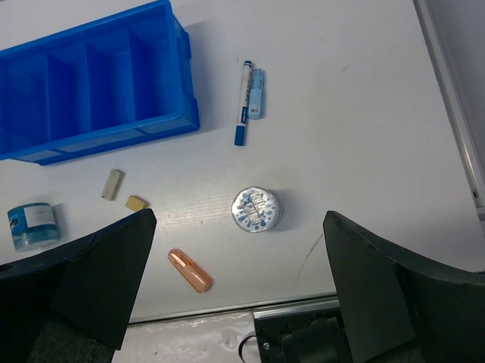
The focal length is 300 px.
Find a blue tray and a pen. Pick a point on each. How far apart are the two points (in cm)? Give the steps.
Blue tray: at (100, 86), depth: about 52.4 cm
Pen: at (248, 64), depth: about 49.1 cm
Gap in the image plane: about 26.4 cm
Depth gap = 52.4 - 49.1 = 3.3 cm
Distance = sqrt(gap in the image plane^2 + depth gap^2) = sqrt(26.4^2 + 3.3^2) = 26.6 cm
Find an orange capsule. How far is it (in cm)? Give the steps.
Location: (201, 281)
Edges: (170, 251), (208, 289)
Span in pixels = sqrt((208 - 170)^2 + (289 - 251)^2) = 54 px
Real span: about 8.8 cm
Depth = focal length * real span / span in pixels = 300 * 8.8 / 54 = 48.9 cm
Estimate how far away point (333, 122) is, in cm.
46.2
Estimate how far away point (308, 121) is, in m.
0.471
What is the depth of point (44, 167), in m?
0.567
